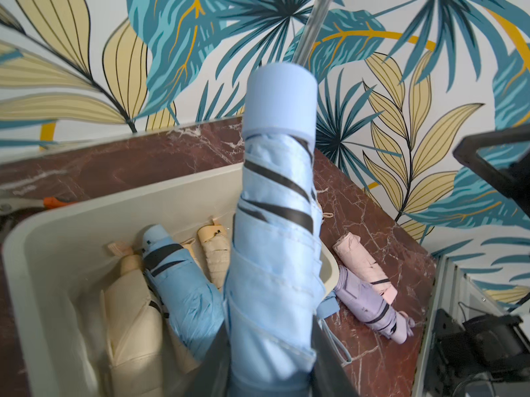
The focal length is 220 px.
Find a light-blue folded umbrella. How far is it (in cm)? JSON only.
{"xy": [274, 223], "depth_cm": 6.9}
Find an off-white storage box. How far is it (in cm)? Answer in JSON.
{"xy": [54, 220], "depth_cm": 20.3}
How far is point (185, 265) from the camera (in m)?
0.274
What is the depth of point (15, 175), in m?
0.351
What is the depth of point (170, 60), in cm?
47.6
